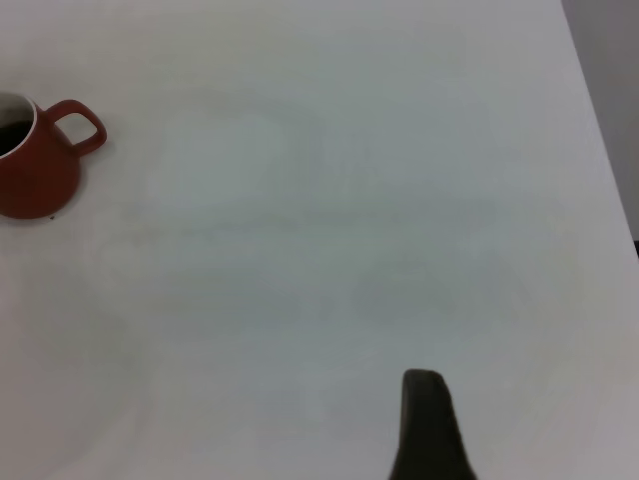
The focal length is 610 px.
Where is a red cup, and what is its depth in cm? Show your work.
Position in the image: (36, 170)
Opposite edges: (53, 105), (53, 213)
Size in pixels = 213 - 105 = 108 px
Real size ≈ 9.9 cm
Depth = focal length * real size / size in pixels = 610 * 9.9 / 108 = 55.9 cm
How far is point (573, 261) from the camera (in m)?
0.534
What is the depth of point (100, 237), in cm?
56.1
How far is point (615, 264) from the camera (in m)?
0.532
